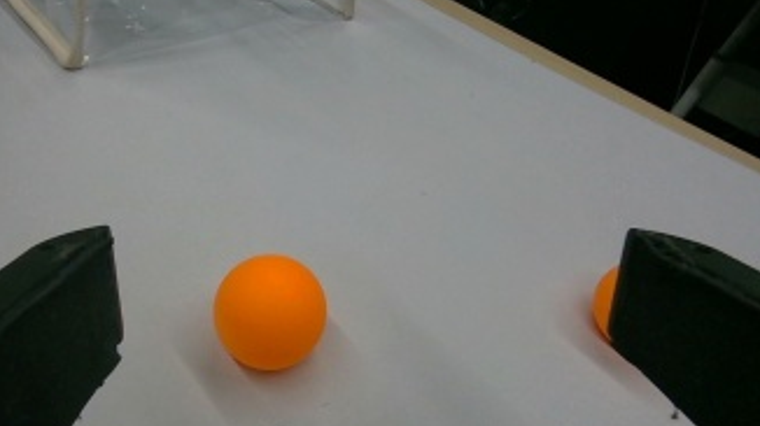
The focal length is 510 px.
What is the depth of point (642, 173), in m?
0.33
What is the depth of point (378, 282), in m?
0.22
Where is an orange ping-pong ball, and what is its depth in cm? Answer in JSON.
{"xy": [271, 313], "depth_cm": 16.3}
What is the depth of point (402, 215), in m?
0.26
